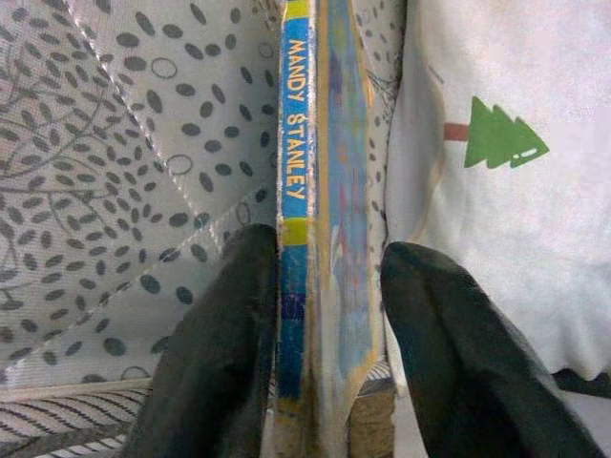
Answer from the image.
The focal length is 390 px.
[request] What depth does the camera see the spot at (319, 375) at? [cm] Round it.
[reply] 9 centimeters
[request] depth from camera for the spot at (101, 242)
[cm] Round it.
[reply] 12 centimeters
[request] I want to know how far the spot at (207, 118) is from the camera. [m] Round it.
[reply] 0.15 meters
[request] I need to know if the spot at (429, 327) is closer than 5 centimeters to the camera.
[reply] No
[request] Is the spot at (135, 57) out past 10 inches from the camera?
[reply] No
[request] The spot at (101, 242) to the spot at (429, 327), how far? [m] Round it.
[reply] 0.10 meters
